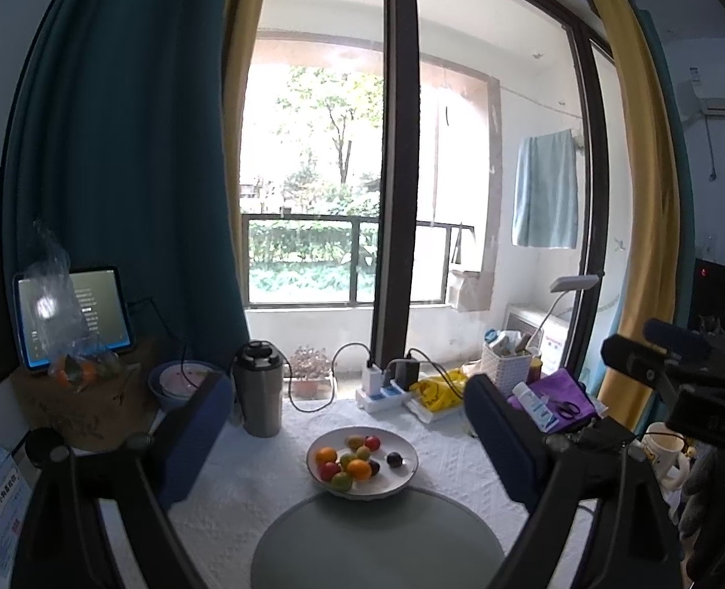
Assess if the surface at <424, 435> is at a larger distance from the camera than the surface at <473, 521>.
Yes

Does the surface at <561, 410> fall at a range of less than 10 inches from the camera?
No

Which has more distance from the camera: the surface at <389, 355> or the surface at <234, 367>?
The surface at <389, 355>

